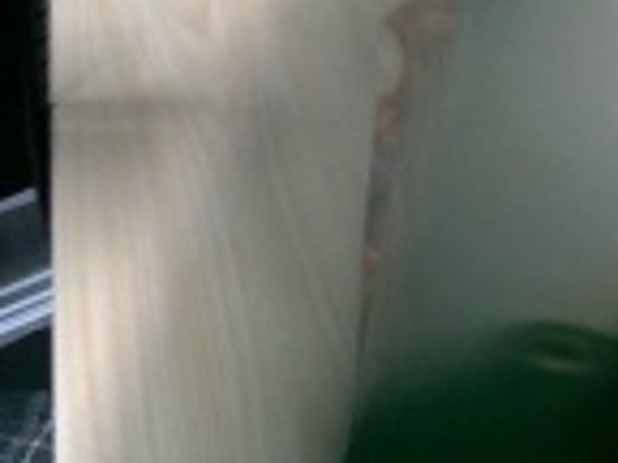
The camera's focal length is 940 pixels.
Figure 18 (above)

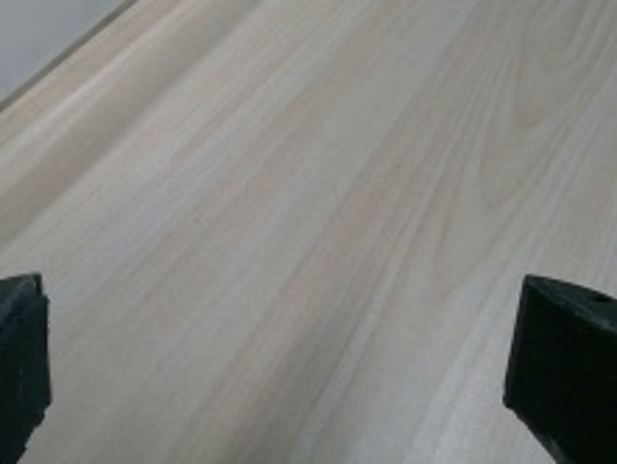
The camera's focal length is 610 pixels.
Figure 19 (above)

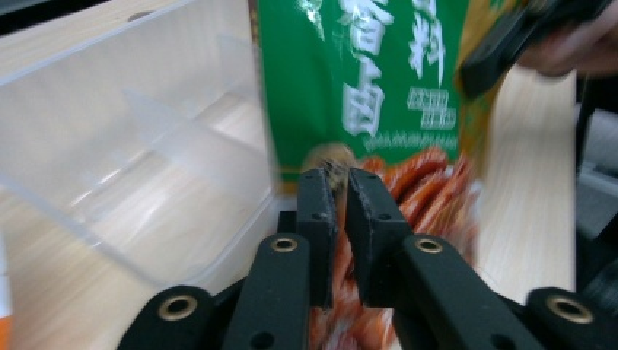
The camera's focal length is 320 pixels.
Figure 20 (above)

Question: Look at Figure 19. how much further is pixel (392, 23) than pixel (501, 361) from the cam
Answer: 64 mm

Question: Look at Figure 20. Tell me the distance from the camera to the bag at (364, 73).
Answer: 134 mm

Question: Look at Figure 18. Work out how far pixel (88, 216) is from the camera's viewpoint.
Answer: 339 mm

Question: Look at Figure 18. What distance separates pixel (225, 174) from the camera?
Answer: 329 mm

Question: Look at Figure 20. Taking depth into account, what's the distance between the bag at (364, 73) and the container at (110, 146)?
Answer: 199 mm

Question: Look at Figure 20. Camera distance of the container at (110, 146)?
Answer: 233 mm

